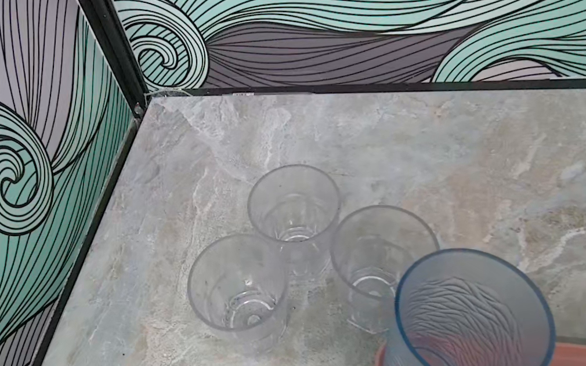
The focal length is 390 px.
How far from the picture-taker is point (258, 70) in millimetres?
609

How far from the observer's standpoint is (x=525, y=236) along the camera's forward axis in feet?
1.364

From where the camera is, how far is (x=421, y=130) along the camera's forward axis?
517mm

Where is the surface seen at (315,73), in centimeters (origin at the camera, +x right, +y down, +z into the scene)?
(2.9, -14.4, 60.4)

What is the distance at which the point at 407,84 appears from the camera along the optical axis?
58.9 cm

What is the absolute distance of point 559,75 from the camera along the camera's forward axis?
1.897ft

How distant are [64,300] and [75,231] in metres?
0.105

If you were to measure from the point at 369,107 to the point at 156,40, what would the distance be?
318 millimetres

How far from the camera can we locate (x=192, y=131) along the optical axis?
0.551 meters

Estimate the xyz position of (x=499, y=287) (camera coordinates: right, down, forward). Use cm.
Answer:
(12.7, 6.2, 25.0)

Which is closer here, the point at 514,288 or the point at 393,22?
the point at 514,288

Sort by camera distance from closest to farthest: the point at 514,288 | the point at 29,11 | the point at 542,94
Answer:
1. the point at 514,288
2. the point at 29,11
3. the point at 542,94

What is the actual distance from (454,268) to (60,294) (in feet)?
1.497

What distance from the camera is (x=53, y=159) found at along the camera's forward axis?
0.461m

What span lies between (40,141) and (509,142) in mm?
548

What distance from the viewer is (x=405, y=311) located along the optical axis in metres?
0.252

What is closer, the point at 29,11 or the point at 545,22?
the point at 29,11
